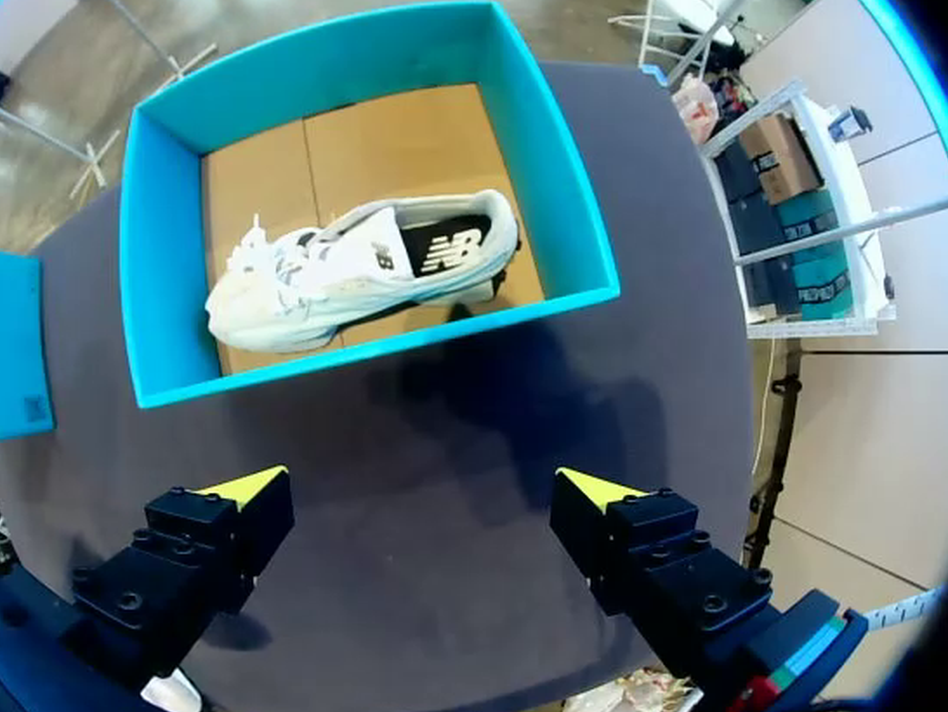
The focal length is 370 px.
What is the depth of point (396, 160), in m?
0.36
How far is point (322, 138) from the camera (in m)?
0.36
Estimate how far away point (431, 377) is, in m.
0.36
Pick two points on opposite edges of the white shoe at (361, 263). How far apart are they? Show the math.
Real span ≈ 8.8 cm
Edge pixels: (352, 208), (370, 319)
Span in the image = sqrt((370 - 352)^2 + (319 - 208)^2) = 112 px
